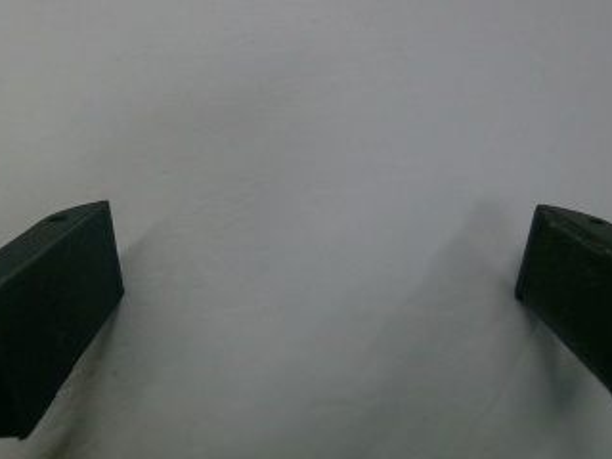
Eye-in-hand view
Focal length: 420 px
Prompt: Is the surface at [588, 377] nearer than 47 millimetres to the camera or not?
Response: no

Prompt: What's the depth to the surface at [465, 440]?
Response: 87 millimetres

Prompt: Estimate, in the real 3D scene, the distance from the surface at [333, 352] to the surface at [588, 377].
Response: 57 millimetres

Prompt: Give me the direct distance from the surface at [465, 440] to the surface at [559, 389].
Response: 25 millimetres

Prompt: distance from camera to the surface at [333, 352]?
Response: 92 millimetres

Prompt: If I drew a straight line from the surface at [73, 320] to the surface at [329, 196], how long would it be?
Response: 65 millimetres

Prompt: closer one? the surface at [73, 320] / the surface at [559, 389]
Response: the surface at [73, 320]

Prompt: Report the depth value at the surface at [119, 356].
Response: 90 millimetres

